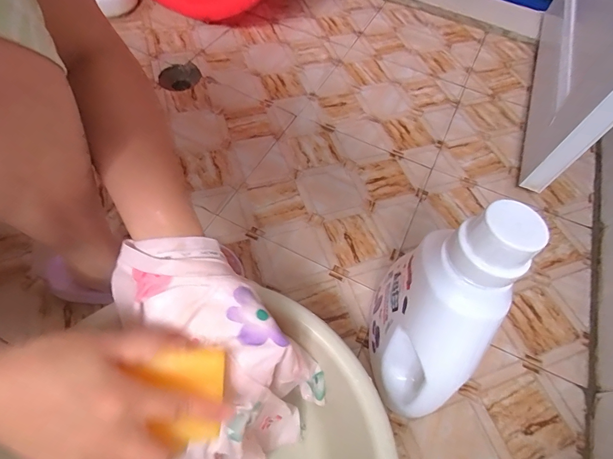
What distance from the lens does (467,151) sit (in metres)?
0.697

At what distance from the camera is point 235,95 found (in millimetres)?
736

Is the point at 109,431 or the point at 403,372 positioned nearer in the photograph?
the point at 109,431

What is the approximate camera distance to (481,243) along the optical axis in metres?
0.254

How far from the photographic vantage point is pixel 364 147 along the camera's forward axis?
69.9cm

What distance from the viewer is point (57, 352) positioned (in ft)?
0.716

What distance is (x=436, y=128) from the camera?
73.5cm

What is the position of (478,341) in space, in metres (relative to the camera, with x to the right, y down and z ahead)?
(0.144, 0.094, 0.286)

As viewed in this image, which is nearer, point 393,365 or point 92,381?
point 92,381

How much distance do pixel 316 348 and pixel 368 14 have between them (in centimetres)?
96.1

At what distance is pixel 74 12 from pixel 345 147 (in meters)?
0.495

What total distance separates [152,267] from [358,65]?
2.423 feet

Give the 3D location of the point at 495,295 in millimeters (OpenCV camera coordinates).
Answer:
(151, 53, 273)

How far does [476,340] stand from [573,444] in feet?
0.977

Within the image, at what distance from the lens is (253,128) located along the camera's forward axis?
0.701m

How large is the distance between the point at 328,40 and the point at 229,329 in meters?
0.832

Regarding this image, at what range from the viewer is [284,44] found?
849mm

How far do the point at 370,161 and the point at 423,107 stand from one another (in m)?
0.213

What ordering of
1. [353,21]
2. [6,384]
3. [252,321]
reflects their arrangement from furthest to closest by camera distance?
[353,21], [252,321], [6,384]

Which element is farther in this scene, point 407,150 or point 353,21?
point 353,21

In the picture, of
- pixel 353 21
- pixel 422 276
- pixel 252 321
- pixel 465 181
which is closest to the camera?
pixel 252 321

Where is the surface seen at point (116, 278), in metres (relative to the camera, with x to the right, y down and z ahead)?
(-0.173, 0.044, 0.312)

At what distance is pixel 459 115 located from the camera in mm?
765
